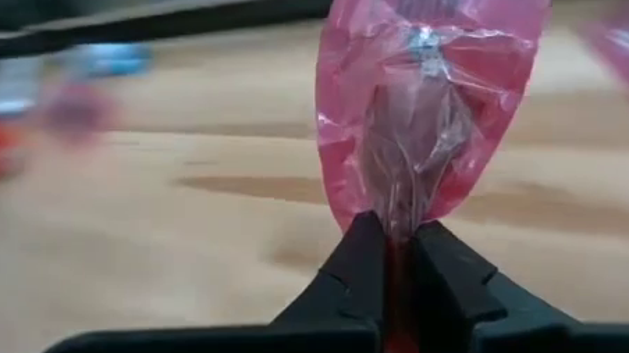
* **distance camera to point x=20, y=339 (m):** 0.397
* **larger camera distance point x=130, y=107 or point x=272, y=75:** point x=130, y=107
* **measured depth of point x=228, y=52 (m):** 0.389
* **point x=216, y=221 distance to camera (m):** 0.329
* **sensor-to-point x=387, y=52 distance (m):** 0.096
* **depth reading for point x=400, y=57 (m):** 0.095
* **Euclidean point x=130, y=107–point x=272, y=75 (m):** 0.162
